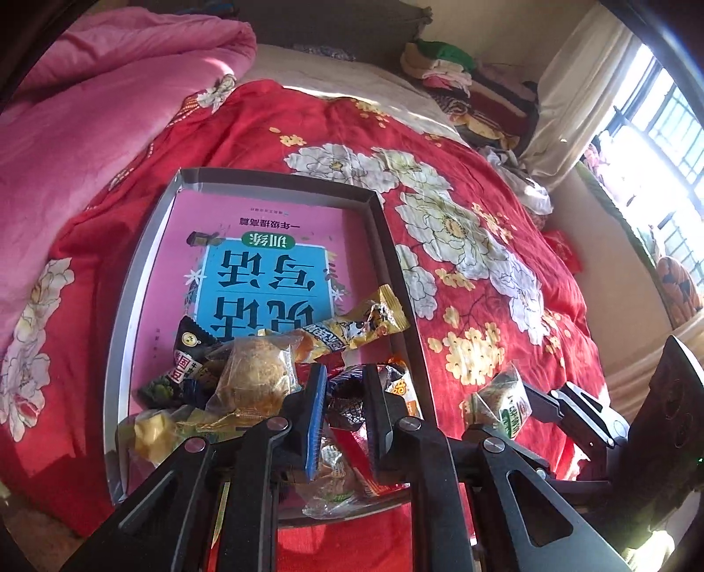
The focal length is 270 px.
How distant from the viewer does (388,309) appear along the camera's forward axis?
0.693ft

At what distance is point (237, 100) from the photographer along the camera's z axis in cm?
38.5

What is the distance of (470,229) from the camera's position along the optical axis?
368mm

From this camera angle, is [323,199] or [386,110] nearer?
[323,199]

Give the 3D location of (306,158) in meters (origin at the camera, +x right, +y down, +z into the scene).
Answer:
(-0.057, -0.203, 0.345)

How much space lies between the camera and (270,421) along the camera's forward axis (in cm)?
7.9

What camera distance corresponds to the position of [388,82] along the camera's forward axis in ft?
3.163

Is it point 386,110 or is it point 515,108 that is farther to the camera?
point 515,108

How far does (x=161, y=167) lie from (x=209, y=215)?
0.110m

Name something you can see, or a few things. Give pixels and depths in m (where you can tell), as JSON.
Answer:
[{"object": "pink book", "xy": [263, 246], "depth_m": 0.243}, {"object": "window", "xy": [650, 145]}, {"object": "shallow grey tray", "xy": [141, 246], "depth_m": 0.170}, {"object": "round golden pastry", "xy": [255, 374], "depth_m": 0.136}, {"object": "yellow packet", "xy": [352, 325], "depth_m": 0.198}, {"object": "pink quilt", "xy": [110, 101]}]

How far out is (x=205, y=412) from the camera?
12.5 centimetres

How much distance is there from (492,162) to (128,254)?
5.393 ft

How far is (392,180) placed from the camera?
0.367 m

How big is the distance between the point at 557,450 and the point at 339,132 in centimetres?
60.0

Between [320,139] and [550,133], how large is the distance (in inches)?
69.26

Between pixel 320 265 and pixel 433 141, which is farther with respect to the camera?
pixel 433 141

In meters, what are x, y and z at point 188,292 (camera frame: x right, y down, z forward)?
(-0.129, -0.008, 0.195)

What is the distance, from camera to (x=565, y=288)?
0.376 metres
